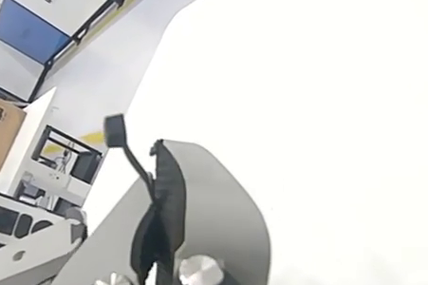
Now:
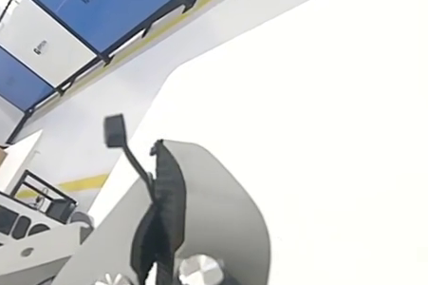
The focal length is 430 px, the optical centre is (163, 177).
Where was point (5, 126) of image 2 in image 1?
[26, 82]
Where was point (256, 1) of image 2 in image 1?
out of view
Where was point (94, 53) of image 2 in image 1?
out of view
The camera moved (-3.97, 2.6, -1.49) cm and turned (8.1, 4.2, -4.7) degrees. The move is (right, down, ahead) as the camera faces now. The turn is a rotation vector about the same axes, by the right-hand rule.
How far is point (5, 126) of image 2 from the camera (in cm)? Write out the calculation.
Match in image 1: (26, 82)
Lens distortion: small
Corrected for the turn = (26, 82) rotated by (-8.1, -4.2, 4.7) degrees = (0, 130)
Shift in x = 0 − 5 = -5 px, too small to triangulate
Depth ≈ 526.6 cm
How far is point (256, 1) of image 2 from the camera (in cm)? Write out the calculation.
Match in image 1: out of view, so can't triangulate
Depth ≈ 219.6 cm
